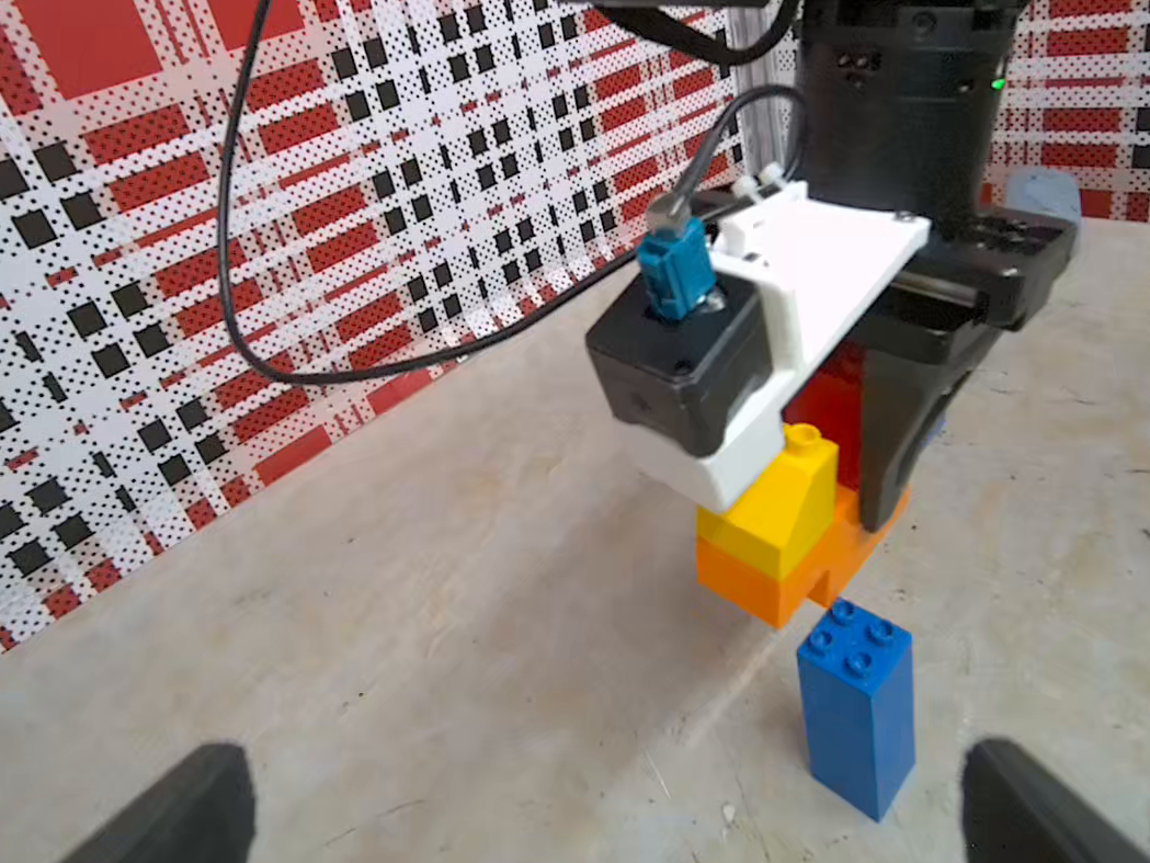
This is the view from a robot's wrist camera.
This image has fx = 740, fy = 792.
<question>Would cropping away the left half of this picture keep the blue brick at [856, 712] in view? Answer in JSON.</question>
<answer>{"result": "yes"}</answer>
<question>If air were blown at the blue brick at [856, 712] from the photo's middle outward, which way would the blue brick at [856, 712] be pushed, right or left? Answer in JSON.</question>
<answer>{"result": "right"}</answer>
